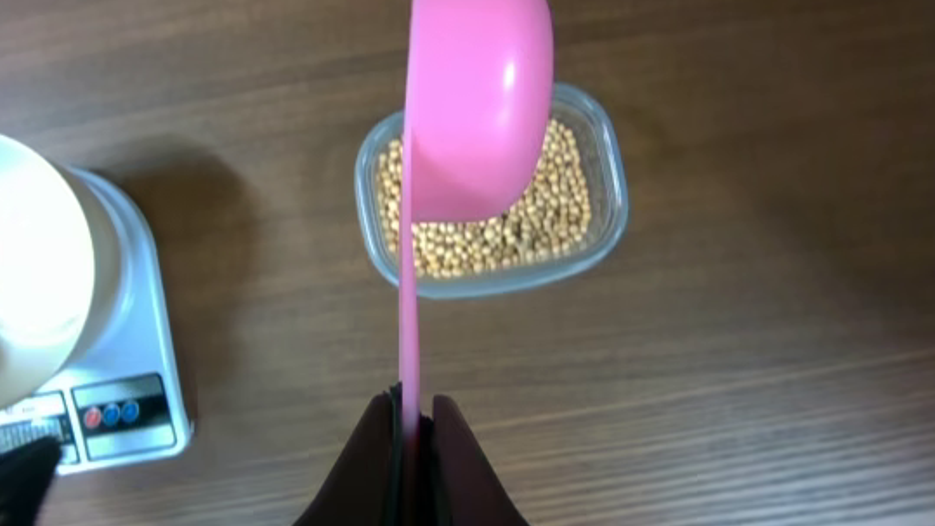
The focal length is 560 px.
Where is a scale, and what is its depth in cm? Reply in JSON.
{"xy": [110, 405], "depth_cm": 39.7}
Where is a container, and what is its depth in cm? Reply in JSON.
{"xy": [576, 110], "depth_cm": 34.7}
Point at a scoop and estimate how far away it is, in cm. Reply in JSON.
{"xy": [479, 37], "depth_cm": 10.8}
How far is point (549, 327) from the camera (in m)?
0.405
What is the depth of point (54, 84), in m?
0.434
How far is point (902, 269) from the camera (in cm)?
39.6
